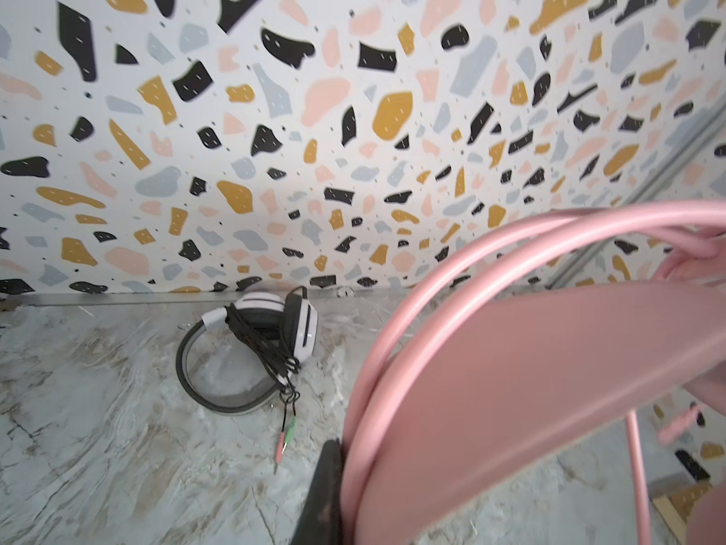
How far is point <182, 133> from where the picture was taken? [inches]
15.2 in
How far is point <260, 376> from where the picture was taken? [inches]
18.7 in
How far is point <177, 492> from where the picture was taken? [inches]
14.0 in
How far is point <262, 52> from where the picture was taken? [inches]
14.0 in
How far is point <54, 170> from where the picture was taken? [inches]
14.6 in
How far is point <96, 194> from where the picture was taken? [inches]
15.9 in
